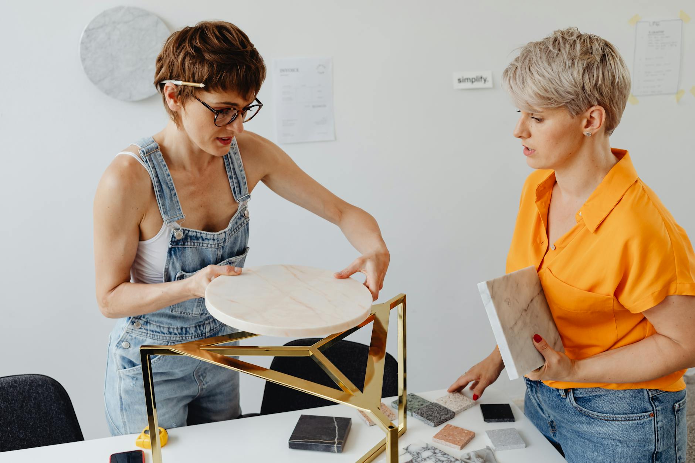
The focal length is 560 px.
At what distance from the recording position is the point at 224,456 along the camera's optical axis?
4.58ft

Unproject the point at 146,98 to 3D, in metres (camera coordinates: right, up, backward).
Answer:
(-0.89, 0.59, -2.50)

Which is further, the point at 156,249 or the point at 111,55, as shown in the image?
the point at 111,55

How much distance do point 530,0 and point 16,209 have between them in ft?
8.61

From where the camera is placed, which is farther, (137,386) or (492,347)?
(492,347)

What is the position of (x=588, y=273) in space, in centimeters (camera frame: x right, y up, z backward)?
(56, -10, -131)

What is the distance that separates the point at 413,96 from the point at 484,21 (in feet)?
1.68

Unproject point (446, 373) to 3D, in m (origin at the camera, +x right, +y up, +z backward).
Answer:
(0.56, -0.81, -3.19)

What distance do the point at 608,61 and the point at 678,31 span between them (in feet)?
6.97

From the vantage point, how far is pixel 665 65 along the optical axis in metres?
2.98

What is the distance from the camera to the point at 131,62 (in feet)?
7.93

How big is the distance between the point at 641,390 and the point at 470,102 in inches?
72.9

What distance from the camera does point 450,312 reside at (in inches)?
122

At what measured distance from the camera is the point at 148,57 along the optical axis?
2.42 meters

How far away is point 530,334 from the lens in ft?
4.15

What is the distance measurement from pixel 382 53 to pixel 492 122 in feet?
2.26

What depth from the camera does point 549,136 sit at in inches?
52.9

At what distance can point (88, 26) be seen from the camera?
2365mm

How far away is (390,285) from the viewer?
2945mm

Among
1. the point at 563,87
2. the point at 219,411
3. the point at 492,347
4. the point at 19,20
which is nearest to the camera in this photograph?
the point at 563,87

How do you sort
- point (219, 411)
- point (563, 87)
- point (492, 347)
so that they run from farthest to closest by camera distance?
point (492, 347) > point (219, 411) > point (563, 87)

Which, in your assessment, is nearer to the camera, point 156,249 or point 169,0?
point 156,249

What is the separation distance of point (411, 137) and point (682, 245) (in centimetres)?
172
